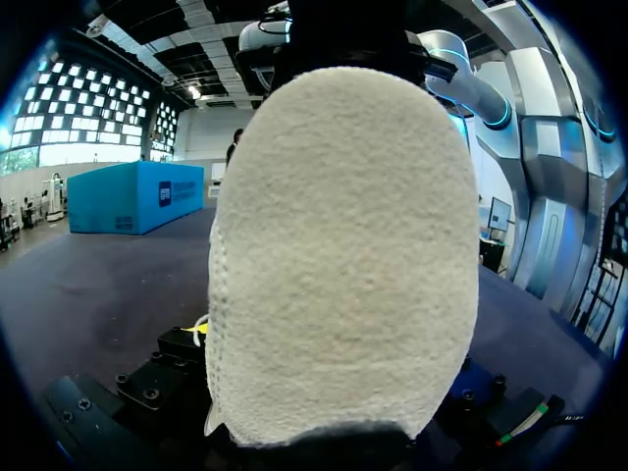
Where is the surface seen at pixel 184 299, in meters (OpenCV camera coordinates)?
(-0.111, 0.052, 0.152)

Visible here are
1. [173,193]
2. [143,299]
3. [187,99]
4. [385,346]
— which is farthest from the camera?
[187,99]

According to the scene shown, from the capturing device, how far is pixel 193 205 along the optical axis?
54.4 cm

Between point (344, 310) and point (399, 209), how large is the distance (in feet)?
0.079

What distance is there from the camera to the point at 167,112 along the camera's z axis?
15.344 ft

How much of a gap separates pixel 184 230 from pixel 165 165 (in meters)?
0.161

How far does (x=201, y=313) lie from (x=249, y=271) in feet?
0.432

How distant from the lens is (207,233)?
355 mm

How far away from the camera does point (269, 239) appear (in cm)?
4.4

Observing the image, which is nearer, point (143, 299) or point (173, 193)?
point (143, 299)

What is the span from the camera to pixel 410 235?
0.136 feet

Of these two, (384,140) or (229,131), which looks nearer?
(384,140)

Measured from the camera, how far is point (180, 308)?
139 millimetres

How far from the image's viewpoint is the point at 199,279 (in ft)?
0.628

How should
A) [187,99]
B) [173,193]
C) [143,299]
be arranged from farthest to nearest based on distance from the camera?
1. [187,99]
2. [173,193]
3. [143,299]

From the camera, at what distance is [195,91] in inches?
183.01

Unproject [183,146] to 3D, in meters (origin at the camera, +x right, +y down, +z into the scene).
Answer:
(-4.310, -3.156, 5.499)

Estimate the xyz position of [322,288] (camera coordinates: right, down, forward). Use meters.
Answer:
(0.002, 0.010, 0.041)

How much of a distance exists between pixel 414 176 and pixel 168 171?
498 mm

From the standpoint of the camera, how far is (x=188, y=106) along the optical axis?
5156 mm

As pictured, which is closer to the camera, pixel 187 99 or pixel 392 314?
pixel 392 314

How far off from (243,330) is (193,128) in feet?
25.362
